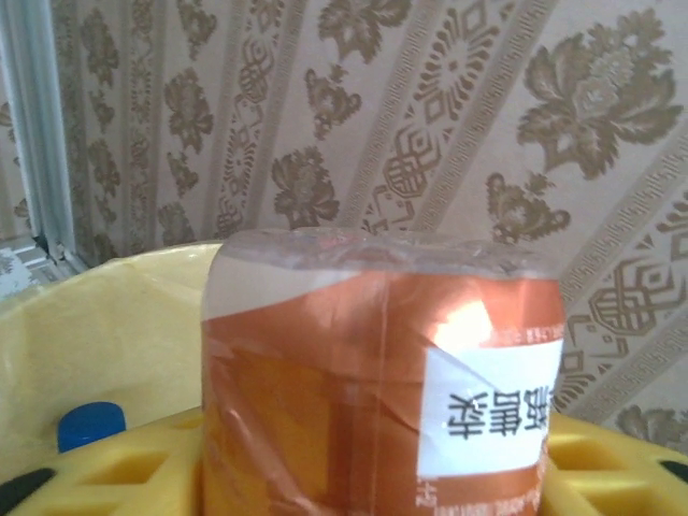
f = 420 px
Going from the bottom of the image toward the top, which do you get to later: the pale yellow bin liner or the blue cap at column 90, row 424? -> The pale yellow bin liner.
With col = 1 - int(2 * x / width), which index would the blue cap at column 90, row 424 get, column 0 or column 1? -> Column 1.
